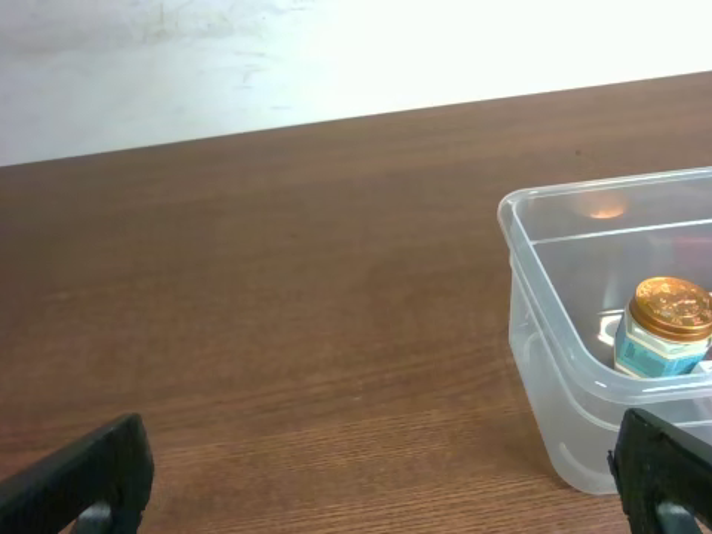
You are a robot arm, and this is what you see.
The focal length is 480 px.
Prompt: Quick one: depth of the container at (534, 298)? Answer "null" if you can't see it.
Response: 8.0 in or so.

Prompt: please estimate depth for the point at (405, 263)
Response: The camera is 14.7 in from the point at (405, 263).

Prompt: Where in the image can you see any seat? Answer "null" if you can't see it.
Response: null

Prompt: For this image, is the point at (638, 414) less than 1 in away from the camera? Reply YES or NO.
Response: NO

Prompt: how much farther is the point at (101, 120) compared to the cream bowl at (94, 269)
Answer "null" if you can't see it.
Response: null

